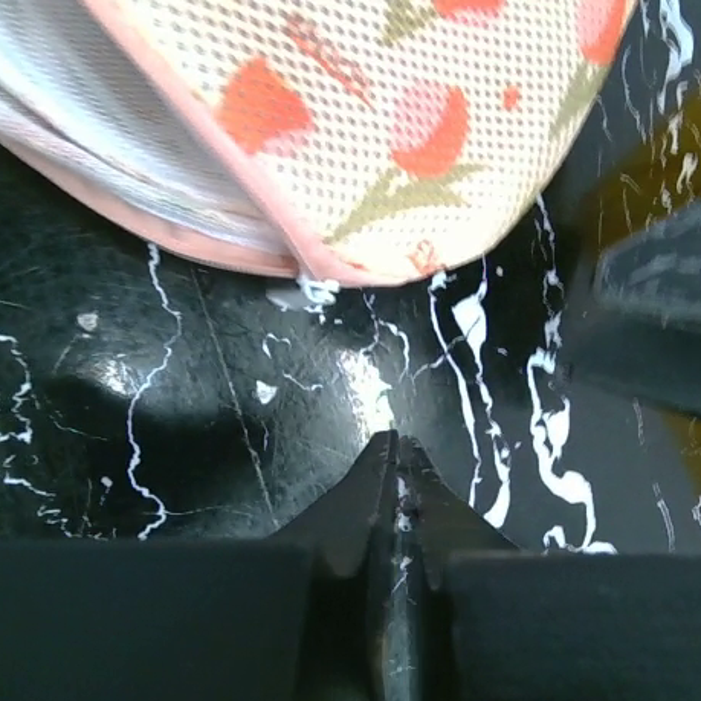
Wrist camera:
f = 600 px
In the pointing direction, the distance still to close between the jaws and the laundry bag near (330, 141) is 1.4 inches.
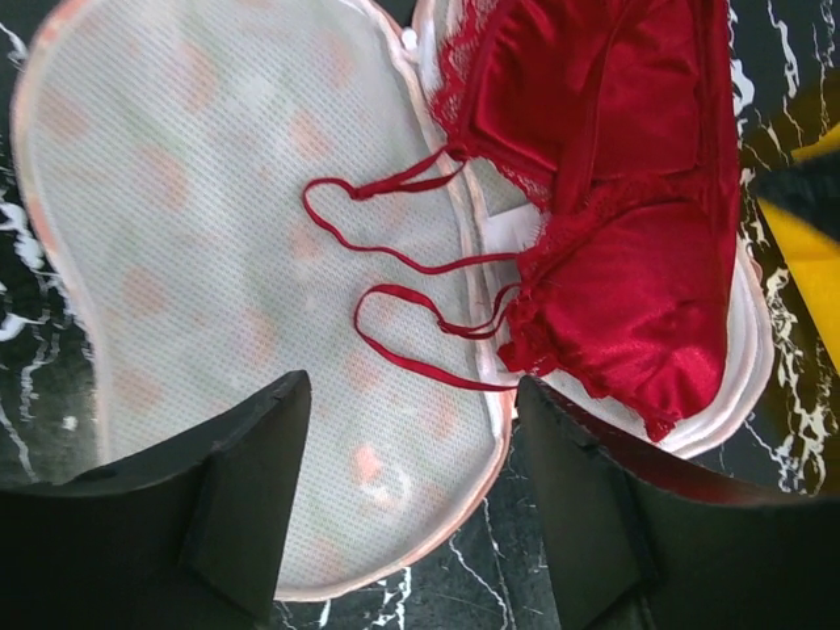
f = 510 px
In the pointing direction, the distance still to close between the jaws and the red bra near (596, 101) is 6.3 inches.
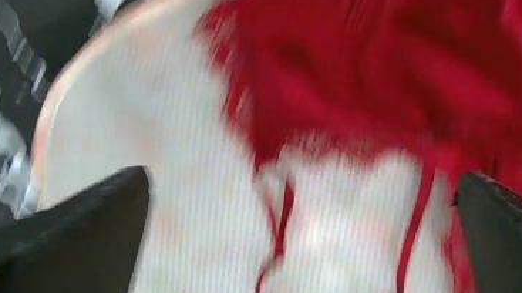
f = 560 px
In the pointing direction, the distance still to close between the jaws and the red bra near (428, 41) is 3.8 inches.
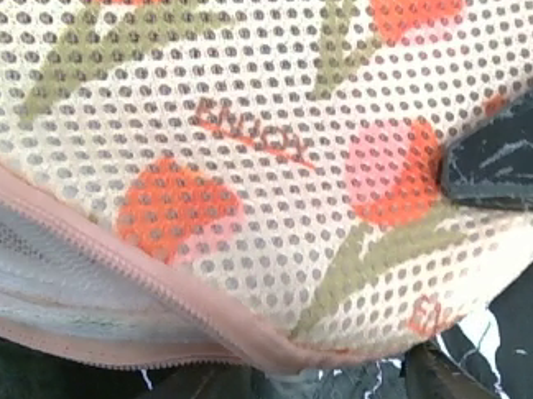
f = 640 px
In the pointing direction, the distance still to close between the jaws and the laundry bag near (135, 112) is 0.4 inches.
